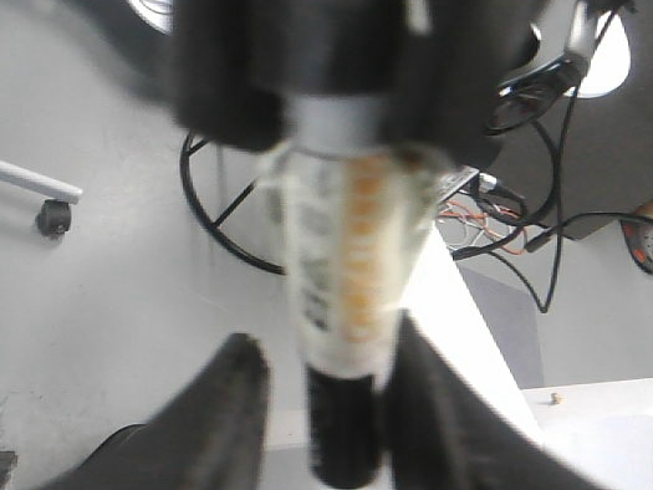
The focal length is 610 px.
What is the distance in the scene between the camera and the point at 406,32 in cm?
6.3

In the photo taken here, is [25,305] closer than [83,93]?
Yes

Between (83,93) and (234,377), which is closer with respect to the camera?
(234,377)

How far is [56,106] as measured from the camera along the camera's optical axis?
1.267 meters

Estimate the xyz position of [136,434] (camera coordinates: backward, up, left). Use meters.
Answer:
(-0.088, -0.027, 0.027)

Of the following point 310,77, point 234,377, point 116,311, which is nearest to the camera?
point 310,77

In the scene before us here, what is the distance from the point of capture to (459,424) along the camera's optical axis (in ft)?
0.263

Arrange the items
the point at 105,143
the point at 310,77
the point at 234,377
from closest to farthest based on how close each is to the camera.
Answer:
the point at 310,77 → the point at 234,377 → the point at 105,143

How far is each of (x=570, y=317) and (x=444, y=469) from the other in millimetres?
1984

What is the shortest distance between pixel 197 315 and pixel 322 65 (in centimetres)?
116.5

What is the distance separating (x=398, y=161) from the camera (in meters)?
0.073

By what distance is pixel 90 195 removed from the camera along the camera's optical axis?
1.197m

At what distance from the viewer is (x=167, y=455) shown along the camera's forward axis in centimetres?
8.1

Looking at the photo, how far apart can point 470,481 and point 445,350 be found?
1.421ft

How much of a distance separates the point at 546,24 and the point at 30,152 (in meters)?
1.072

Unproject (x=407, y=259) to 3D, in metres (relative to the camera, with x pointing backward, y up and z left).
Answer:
(-0.088, -0.002, -0.012)

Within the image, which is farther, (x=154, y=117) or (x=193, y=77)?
(x=154, y=117)

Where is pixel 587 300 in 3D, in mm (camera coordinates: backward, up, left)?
(-1998, -180, -851)

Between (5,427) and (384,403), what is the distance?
38.68 inches

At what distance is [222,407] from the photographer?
0.092 m

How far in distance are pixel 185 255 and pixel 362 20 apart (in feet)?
4.008

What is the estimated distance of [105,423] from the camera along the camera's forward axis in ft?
3.281

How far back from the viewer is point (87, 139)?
49.69 inches
